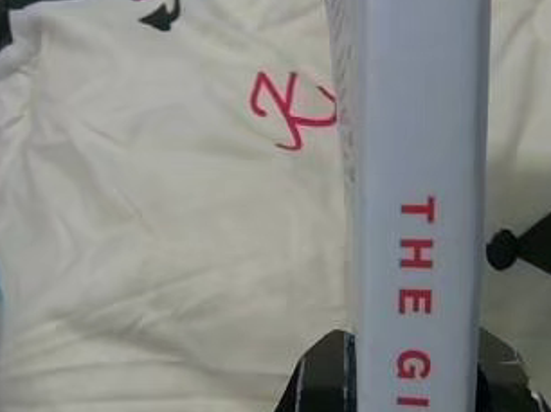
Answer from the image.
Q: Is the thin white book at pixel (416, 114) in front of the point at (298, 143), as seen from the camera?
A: Yes.
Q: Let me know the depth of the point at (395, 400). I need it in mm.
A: 70 mm.
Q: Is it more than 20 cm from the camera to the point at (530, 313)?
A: Yes.
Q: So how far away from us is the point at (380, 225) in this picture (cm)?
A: 7.0 cm.
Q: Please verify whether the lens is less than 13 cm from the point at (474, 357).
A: Yes.
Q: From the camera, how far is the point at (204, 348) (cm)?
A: 34.0 cm.
